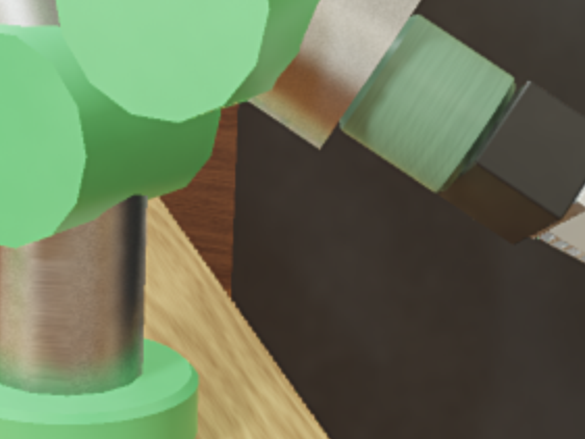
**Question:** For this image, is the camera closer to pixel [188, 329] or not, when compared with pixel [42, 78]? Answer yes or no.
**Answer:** No.

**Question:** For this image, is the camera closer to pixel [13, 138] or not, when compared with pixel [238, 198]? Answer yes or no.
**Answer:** Yes.

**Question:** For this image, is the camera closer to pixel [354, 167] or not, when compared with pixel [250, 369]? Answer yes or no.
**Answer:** No.

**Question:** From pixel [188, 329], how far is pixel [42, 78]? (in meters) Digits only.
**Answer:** 0.31

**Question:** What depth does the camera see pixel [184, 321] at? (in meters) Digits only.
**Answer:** 1.35

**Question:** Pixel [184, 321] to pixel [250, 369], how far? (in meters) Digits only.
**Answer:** 0.09

